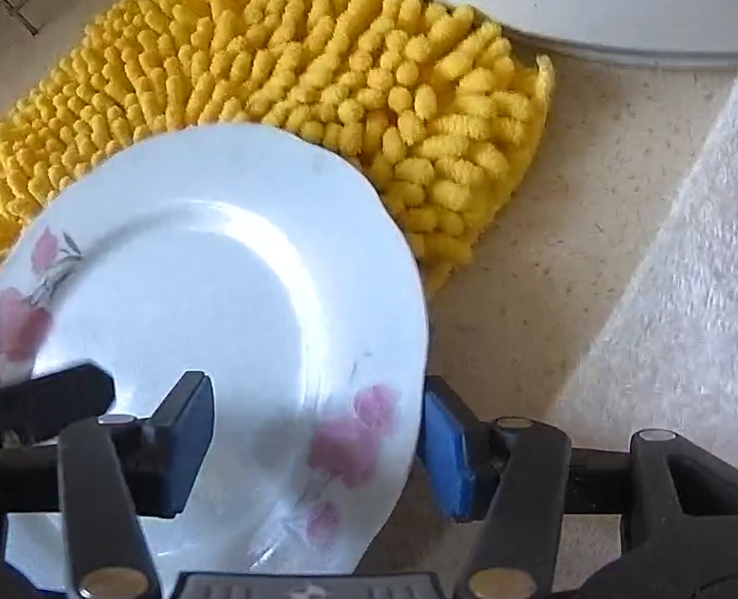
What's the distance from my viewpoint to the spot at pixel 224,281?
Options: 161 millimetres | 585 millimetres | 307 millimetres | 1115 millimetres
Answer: 161 millimetres
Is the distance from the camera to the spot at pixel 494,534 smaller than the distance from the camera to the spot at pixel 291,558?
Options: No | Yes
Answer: Yes
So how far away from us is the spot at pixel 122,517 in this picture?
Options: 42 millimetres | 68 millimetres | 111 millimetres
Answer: 68 millimetres
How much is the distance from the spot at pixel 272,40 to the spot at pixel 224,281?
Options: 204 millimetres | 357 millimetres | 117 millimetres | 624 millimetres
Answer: 117 millimetres
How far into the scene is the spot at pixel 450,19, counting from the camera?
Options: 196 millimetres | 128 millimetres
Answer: 196 millimetres
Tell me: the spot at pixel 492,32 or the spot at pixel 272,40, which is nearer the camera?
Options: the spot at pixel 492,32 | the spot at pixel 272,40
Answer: the spot at pixel 492,32
